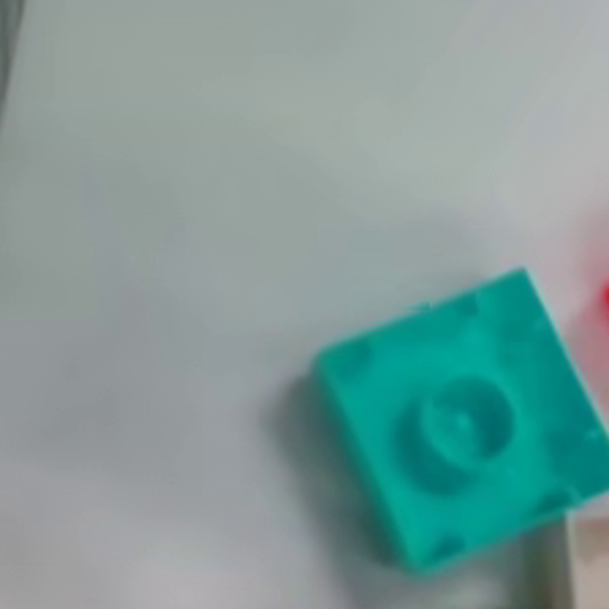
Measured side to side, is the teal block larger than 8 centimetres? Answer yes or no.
no

